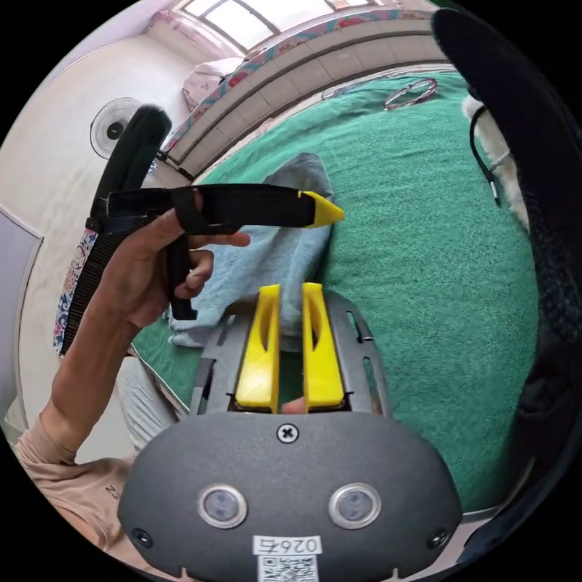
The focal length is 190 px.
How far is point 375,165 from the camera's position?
0.219 metres

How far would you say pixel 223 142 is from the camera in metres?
1.312

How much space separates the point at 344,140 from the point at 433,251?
0.286m

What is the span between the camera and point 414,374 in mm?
127

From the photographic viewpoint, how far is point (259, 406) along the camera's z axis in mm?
59

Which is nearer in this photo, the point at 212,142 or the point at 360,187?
the point at 360,187

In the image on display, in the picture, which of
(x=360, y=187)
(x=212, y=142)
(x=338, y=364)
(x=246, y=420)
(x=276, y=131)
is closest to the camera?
(x=246, y=420)

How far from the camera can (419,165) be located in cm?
18.0

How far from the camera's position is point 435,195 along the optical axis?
15.9 cm

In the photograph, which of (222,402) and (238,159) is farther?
(238,159)

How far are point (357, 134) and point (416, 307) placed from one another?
336 mm

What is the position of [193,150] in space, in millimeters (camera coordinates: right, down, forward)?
(-955, -1374, 1362)

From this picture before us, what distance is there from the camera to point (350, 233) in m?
0.209

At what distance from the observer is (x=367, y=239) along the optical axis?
195 mm

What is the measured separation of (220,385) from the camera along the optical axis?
64mm

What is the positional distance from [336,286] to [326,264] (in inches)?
1.23

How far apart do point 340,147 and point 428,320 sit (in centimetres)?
32.5

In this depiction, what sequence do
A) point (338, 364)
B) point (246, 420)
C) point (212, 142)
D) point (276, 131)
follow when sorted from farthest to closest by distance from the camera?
point (212, 142), point (276, 131), point (338, 364), point (246, 420)

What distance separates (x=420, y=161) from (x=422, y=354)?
9.62 inches

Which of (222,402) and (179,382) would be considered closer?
(222,402)

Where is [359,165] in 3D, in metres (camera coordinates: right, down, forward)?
(0.105, -0.193, 0.236)

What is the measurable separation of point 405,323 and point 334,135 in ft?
1.278

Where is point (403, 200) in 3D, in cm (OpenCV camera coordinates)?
(13.3, -10.8, 18.2)
